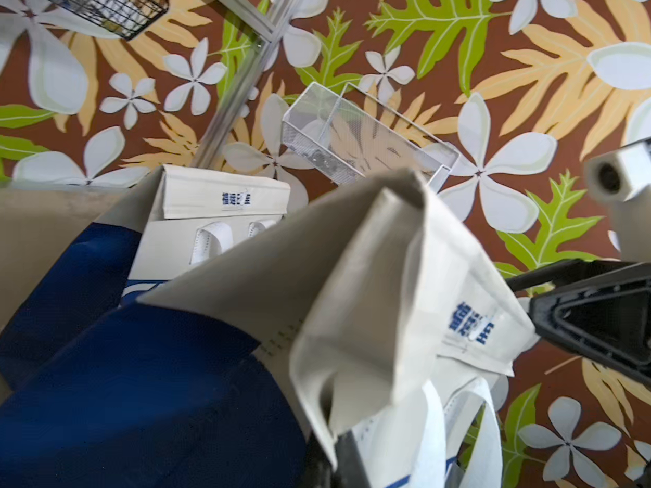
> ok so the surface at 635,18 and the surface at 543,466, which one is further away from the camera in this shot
the surface at 543,466
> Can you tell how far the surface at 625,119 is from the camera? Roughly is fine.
515 mm
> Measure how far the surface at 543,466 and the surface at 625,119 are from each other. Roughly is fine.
552 mm
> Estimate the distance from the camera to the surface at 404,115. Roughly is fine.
651 mm
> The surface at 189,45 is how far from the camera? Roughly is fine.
636 mm
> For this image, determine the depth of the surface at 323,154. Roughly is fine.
590 mm
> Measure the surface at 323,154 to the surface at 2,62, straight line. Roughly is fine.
433 mm
